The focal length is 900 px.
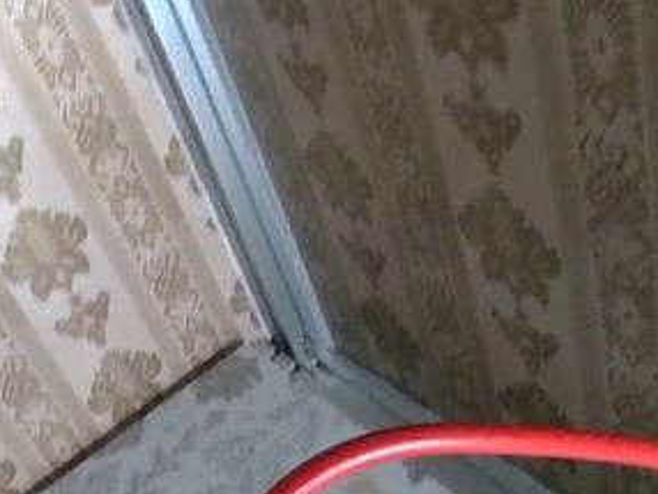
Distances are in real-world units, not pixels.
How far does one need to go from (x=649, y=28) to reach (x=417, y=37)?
0.127 m

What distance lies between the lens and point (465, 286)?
20.85 inches

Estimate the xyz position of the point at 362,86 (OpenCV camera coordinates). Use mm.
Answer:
(16, -84, 500)

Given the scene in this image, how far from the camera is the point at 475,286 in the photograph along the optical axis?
52.3 centimetres

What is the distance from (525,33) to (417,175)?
13.6 centimetres

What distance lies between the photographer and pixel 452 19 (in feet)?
1.347

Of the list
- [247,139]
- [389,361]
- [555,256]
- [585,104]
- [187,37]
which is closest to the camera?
[585,104]

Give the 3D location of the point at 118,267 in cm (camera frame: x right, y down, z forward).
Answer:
(-15.6, 1.5, 65.7)

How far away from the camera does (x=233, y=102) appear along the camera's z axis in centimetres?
62.6

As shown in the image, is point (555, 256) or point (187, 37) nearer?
point (555, 256)

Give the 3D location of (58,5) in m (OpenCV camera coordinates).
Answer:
(-0.173, -0.153, 0.575)

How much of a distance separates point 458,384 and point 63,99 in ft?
1.065

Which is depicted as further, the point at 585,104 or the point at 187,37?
the point at 187,37

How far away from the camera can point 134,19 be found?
603 mm

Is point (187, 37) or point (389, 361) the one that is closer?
point (187, 37)

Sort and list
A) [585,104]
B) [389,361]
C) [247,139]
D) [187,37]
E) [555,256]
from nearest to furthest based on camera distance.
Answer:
[585,104] → [555,256] → [187,37] → [247,139] → [389,361]

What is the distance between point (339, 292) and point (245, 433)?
0.416 feet

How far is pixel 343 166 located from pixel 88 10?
0.196 metres

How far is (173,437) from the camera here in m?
0.660

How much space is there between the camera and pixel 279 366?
2.323ft

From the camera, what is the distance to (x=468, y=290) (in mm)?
531

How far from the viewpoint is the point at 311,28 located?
505 millimetres

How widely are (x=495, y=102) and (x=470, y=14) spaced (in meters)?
0.040
